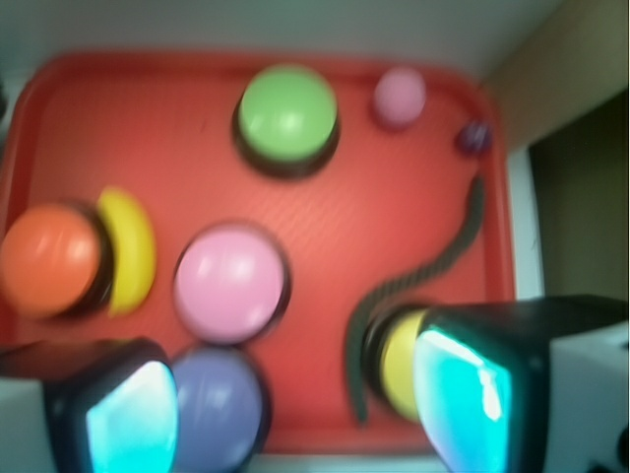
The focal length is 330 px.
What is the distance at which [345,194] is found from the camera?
0.282 m

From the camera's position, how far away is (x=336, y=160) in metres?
0.285

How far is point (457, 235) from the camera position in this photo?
0.280m

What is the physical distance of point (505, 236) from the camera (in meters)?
0.267

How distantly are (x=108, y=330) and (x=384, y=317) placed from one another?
0.715 ft

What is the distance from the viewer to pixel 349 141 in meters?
0.289

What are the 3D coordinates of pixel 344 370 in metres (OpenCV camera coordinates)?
(0.036, 0.103, 0.257)

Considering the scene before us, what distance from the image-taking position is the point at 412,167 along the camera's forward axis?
0.290 metres

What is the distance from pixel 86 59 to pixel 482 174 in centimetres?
37.4

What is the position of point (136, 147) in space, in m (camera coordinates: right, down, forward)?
(-0.141, -0.081, 0.275)

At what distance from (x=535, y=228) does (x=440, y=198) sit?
97 mm

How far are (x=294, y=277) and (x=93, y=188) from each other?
0.187 metres

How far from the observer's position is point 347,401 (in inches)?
10.02

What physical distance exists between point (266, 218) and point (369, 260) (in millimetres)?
94

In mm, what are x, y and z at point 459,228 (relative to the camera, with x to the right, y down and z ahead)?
(141, -12, 283)

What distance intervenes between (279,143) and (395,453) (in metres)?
0.259

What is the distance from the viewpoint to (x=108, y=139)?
0.275 meters

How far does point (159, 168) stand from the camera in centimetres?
27.4
